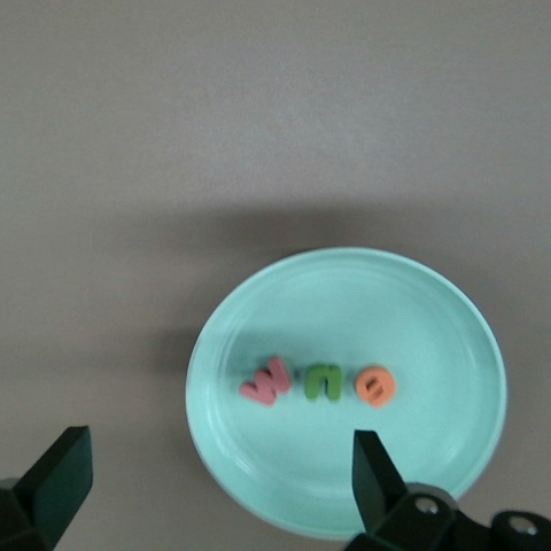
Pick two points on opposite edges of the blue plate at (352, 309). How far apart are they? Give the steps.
Physical size ≈ 19.4 cm
Opposite edges: (195, 444), (490, 333)
Apparent size = √((490 - 195)² + (444 - 333)²) = 315 px
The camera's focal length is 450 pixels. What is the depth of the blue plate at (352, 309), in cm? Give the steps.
Distance = focal length × physical size / apparent size = 450 × 19.4 / 315 = 27.7 cm
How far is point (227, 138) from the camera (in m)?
0.275
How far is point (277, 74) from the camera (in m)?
0.265
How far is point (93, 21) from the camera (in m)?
0.268
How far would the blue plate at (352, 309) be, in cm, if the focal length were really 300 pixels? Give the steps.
Distance = focal length × physical size / apparent size = 300 × 19.4 / 315 = 18.5 cm
